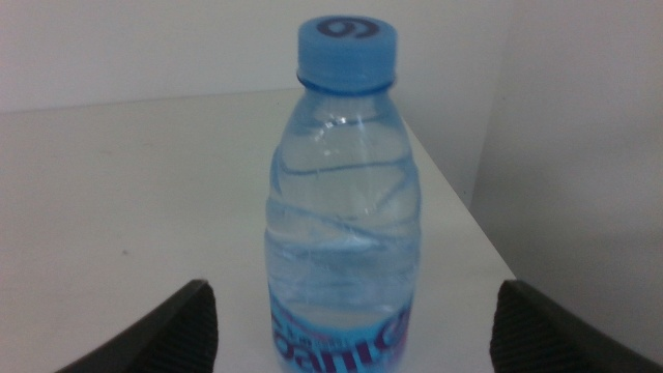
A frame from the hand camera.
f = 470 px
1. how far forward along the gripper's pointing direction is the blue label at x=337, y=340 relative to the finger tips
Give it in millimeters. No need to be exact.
53 millimetres
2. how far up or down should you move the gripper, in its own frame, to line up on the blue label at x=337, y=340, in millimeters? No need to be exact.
51 millimetres down
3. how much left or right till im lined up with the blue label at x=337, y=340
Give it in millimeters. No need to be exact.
5 millimetres to the left
